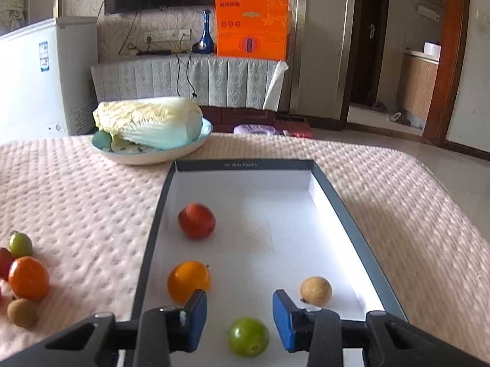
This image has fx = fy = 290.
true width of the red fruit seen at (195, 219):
0.03 metres
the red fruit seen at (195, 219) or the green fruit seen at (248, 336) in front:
the green fruit
